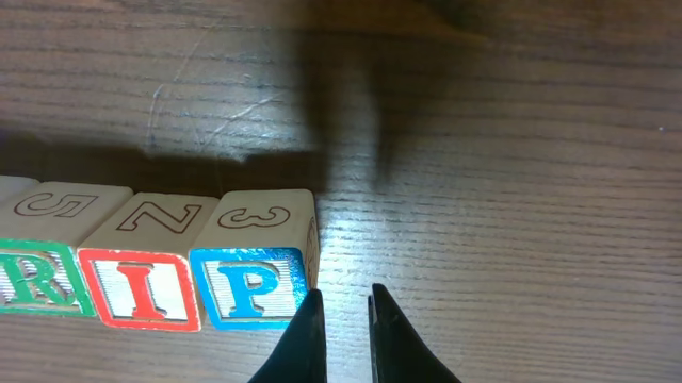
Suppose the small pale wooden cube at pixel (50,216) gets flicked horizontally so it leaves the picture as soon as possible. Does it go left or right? left
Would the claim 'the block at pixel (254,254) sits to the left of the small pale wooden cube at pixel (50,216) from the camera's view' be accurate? no
